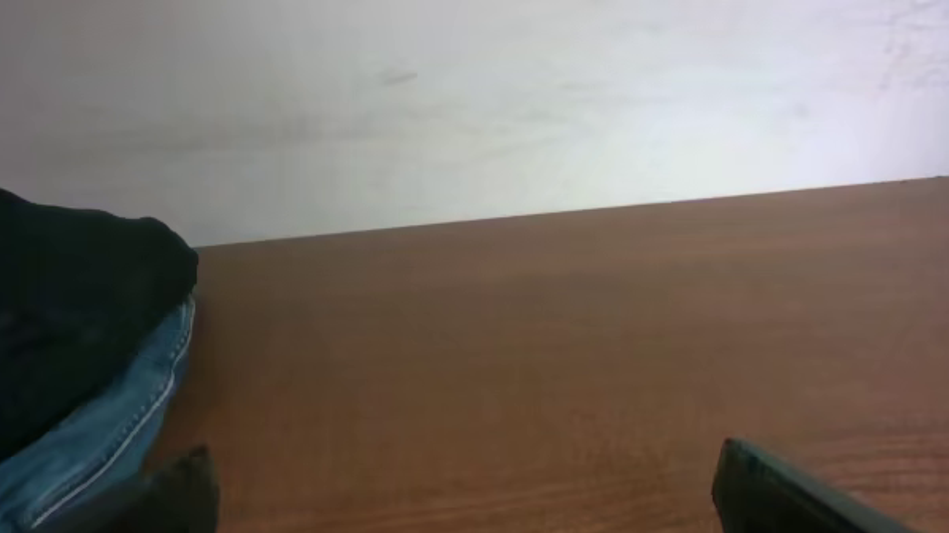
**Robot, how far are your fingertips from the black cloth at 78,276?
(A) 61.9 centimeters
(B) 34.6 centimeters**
(B)

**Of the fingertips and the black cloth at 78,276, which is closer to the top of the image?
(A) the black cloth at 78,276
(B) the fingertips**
(A)

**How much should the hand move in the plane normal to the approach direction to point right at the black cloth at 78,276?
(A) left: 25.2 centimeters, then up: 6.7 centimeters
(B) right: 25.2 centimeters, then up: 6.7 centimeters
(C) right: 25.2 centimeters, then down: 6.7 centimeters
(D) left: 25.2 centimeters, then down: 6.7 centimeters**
(D)

